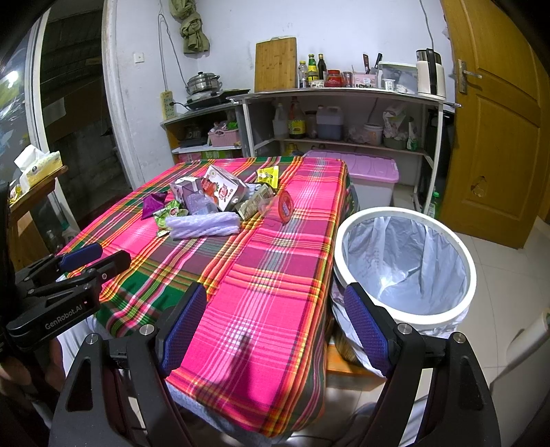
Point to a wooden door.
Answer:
(498, 120)

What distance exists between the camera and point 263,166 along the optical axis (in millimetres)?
540

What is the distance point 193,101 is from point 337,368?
5.017 feet

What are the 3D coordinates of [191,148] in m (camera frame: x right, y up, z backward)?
(-0.596, 0.600, -1.381)

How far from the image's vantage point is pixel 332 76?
3.326 feet

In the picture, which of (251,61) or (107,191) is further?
(107,191)

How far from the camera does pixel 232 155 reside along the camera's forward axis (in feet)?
4.331

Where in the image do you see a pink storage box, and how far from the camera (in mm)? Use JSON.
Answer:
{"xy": [371, 175], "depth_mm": 879}

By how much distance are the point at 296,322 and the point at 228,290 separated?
83 millimetres

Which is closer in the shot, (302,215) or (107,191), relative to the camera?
(302,215)

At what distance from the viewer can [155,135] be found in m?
1.284

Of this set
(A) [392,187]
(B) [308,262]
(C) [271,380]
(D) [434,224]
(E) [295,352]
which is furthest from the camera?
(A) [392,187]

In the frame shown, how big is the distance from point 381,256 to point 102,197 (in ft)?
9.994

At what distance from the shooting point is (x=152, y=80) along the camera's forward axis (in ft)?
3.485

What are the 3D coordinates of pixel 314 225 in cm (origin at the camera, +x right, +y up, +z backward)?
(5.8, 0.8, -30.1)

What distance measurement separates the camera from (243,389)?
0.433 ft

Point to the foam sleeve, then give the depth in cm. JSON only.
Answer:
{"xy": [205, 225], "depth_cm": 29.8}

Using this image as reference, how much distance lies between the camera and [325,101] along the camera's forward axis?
45.61 inches

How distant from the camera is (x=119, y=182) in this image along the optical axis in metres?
2.296

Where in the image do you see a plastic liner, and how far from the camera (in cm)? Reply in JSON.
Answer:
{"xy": [406, 265], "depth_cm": 38.6}

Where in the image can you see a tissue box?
(41, 165)

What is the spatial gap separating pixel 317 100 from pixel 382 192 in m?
0.744
